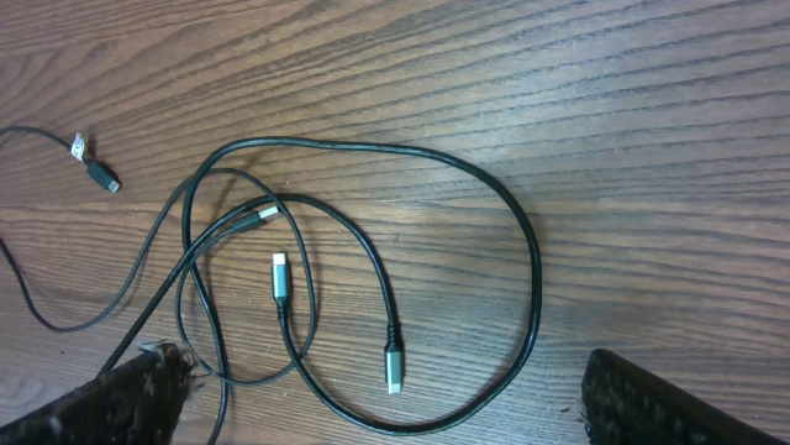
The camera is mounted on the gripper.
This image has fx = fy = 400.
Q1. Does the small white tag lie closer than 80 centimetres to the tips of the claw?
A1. yep

